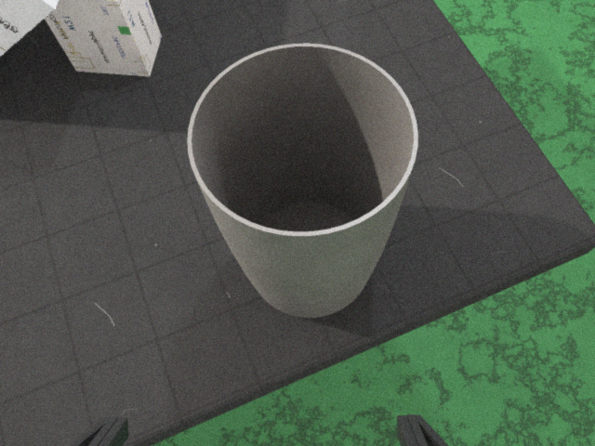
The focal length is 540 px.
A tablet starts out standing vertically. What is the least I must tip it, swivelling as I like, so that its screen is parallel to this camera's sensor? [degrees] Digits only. 65
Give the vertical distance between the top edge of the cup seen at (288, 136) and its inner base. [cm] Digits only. 14.1
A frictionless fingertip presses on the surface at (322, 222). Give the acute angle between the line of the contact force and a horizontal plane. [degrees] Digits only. 90
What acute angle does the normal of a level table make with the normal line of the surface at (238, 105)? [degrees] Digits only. 89
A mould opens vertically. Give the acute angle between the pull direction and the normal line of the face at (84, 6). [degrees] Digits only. 90
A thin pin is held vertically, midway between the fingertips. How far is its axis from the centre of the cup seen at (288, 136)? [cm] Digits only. 12.1
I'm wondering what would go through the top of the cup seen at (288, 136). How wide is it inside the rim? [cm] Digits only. 9.4
